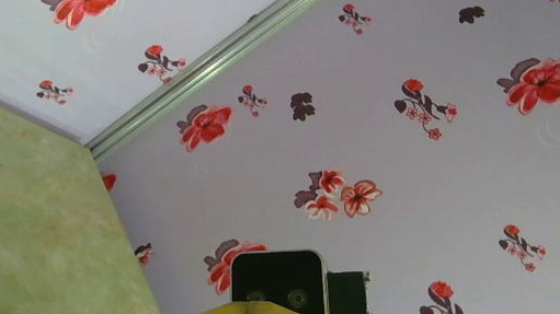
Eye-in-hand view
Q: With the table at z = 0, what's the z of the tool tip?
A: I'd estimate 0.311 m.
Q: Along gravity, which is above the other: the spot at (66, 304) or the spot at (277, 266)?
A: It's the spot at (277, 266).
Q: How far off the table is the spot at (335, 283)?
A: Its height is 0.319 m.
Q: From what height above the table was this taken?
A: The camera is at 0.339 m.
